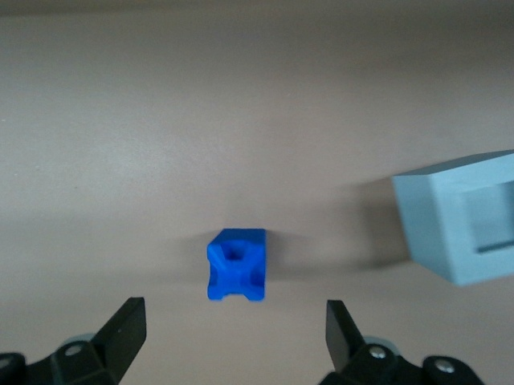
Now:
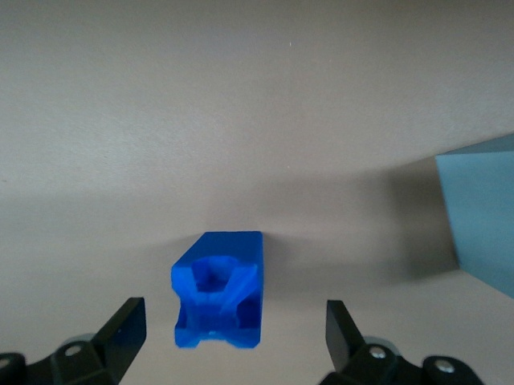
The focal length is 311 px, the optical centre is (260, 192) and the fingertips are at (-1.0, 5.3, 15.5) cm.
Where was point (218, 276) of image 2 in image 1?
[236, 253]
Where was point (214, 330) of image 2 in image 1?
[234, 287]
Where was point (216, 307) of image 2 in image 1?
[236, 272]
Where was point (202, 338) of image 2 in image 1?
[227, 293]
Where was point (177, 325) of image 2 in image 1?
[210, 284]
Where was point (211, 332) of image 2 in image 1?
[233, 288]
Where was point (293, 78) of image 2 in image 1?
[290, 118]
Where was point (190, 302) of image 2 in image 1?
[219, 268]
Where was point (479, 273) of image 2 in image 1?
[427, 264]
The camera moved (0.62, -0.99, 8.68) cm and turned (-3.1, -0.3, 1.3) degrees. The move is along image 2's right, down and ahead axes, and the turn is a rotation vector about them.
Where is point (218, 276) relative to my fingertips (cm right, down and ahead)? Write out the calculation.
Match in image 1: (236, 253)
Lens distortion: small
Without the rotation = (236, 253) rotated by (3.1, 0.3, -1.3) degrees = (239, 236)
Shift in y = 236 − 276 = -40 px
Pixels from centre = 236 − 192 = 44 px
Depth = (focal length × move down − pixels from centre × move ahead) ÷ shift = (311 × (-0.99) − 44 × 8.68) ÷ (-40) = (-307.89 − 381.92) ÷ (-40) = -689.81 ÷ (-40) = 17.2 cm
Right of the camera = (x − centre x) × depth ÷ focal length = (218 − 260) × 17.2 ÷ 311 = -2.3 cm
Down from the camera = (y − centre y) × depth ÷ focal length = (276 − 192) × 17.2 ÷ 311 = 4.6 cm
Offset = (right, down, depth) − fingertips = (-2.3, 4.6, 17.2) − (-1.0, 5.3, 15.5) = (-1.3, -0.7, 1.7) cm
Between the fingers? no
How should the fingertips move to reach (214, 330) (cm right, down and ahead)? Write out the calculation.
Match in image 1: (234, 287)
Lens distortion: small
Without the rotation = (234, 287) rotated by (3.1, 0.3, -1.3) degrees = (238, 269)
Shift in y = 269 − 330 = -61 px
Pixels from centre = 269 − 192 = 77 px
Depth = (focal length × move down − pixels from centre × move ahead) ÷ shift = (311 × (-0.99) − 77 × 8.68) ÷ (-61) = (-307.89 − 668.36) ÷ (-61) = -976.25 ÷ (-61) = 16.0 cm
Right of the camera = (x − centre x) × depth ÷ focal length = (214 − 260) × 16.0 ÷ 311 = -2.4 cm
Down from the camera = (y − centre y) × depth ÷ focal length = (330 − 192) × 16.0 ÷ 311 = 7.1 cm
Offset = (right, down, depth) − fingertips = (-2.4, 7.1, 16.0) − (-1.0, 5.3, 15.5) = (-1.4, 1.8, 0.5) cm
Between the fingers? no
